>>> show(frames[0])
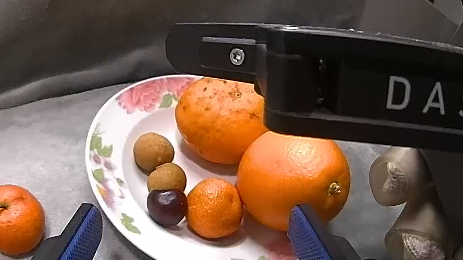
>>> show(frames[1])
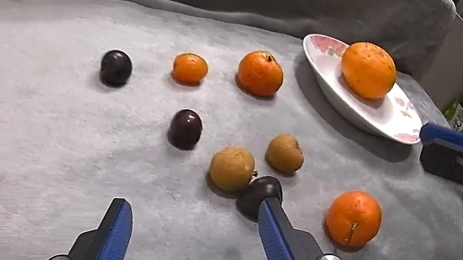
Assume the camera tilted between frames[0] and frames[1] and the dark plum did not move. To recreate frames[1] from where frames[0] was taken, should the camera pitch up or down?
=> down
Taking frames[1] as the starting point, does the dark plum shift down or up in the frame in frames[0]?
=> down
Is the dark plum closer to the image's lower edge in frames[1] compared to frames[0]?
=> no
